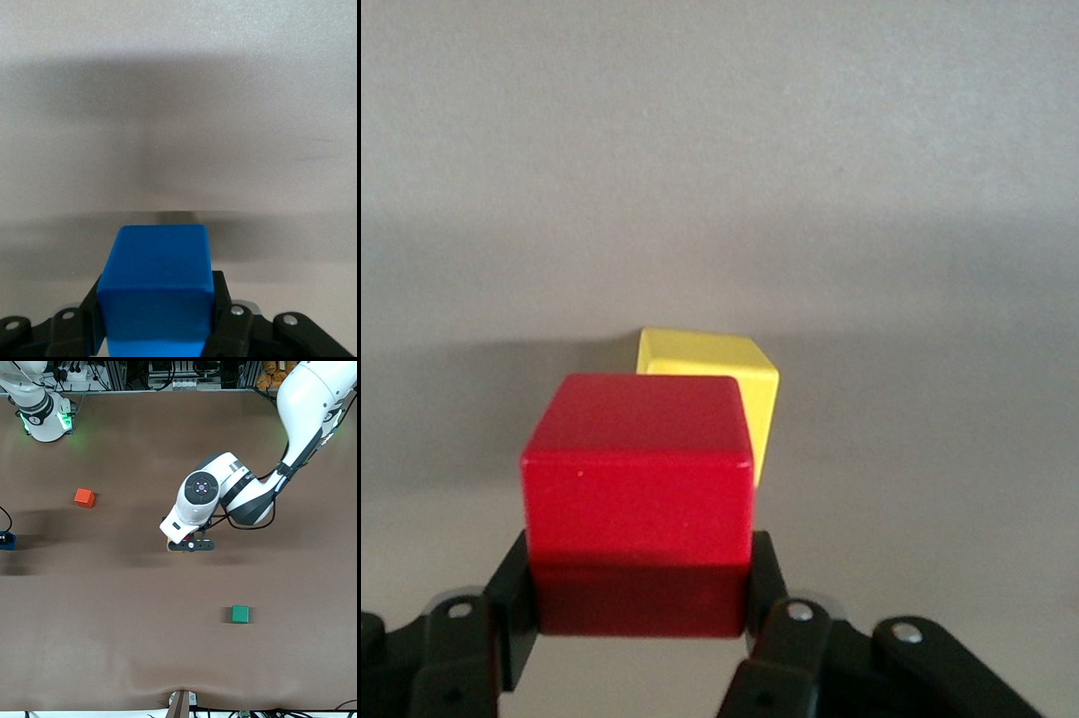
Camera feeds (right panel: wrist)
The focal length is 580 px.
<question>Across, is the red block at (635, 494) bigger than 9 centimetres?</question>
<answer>no</answer>
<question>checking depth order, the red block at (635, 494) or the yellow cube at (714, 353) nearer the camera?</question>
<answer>the red block</answer>
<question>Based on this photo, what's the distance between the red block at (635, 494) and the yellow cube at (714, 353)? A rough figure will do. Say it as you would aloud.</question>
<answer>eleven centimetres</answer>
